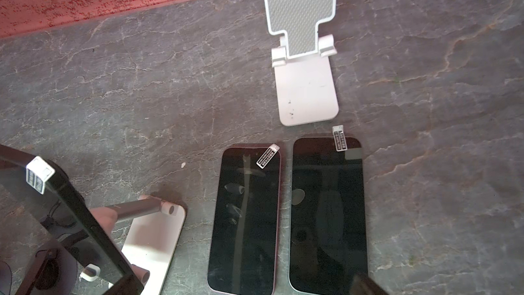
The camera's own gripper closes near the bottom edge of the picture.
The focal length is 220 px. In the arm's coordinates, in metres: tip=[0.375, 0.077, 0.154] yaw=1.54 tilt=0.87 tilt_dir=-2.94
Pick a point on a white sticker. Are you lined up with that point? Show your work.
White sticker: pixel (39, 171)
Going straight down, the gripper lands at: (276, 272)
Gap right in the image ≈ -0.094 m
Gap up in the image ≈ 0.047 m
Image right, in the arm's axes = (cos(yaw), sin(yaw)) = (cos(1.54), sin(1.54)) = (0.031, 1.000)
Image up, in the arm's axes = (-sin(yaw), cos(yaw)) = (-1.000, 0.031)
Move = gap right * image right + gap up * image up = -0.094 * (0.031, 1.000) + 0.047 * (-1.000, 0.031) = (-0.050, -0.093) m
Goal = tip + move = (0.375, 0.077) + (-0.050, -0.093) = (0.325, -0.016) m
Length of the move = sqrt((-0.050)^2 + (-0.093)^2) = 0.106 m
Lined up (within 0.02 m)? 0.106 >= 0.02, so no
